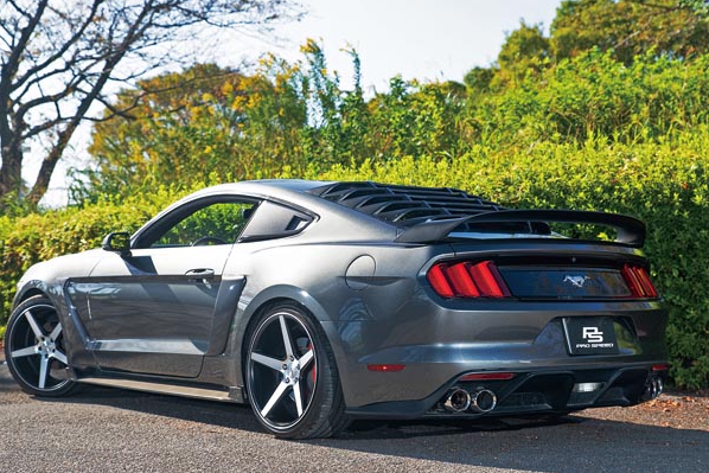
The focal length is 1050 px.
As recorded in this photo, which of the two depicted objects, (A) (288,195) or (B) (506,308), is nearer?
(B) (506,308)

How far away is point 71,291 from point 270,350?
2.08 meters

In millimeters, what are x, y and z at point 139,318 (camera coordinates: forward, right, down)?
(6816, -1402, 533)

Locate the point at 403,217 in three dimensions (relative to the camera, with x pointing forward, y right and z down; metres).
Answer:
(5.75, 0.27, -0.10)

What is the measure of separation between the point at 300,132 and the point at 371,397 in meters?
9.49

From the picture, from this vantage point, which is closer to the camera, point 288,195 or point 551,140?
point 288,195

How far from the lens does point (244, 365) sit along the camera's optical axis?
6.07m

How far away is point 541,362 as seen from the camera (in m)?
5.26

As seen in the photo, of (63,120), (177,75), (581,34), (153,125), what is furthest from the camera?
(581,34)

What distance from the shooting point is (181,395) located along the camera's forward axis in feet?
20.9

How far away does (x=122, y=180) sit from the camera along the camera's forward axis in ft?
52.5

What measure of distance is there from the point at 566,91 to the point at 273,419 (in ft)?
27.6

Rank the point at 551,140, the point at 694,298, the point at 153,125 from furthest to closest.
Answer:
the point at 153,125
the point at 551,140
the point at 694,298

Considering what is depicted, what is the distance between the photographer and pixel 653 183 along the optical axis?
771 centimetres

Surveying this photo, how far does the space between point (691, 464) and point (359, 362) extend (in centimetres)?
176

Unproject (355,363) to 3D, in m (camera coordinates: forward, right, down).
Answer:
(5.42, 0.00, 0.66)

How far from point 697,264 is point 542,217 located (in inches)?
101

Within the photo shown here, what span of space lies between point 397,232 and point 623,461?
1636mm

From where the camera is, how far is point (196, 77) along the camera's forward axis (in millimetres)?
22594

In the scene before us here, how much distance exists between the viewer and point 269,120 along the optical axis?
15.6m

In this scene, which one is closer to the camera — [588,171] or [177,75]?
[588,171]

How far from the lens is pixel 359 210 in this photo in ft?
19.4

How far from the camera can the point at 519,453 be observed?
18.3ft
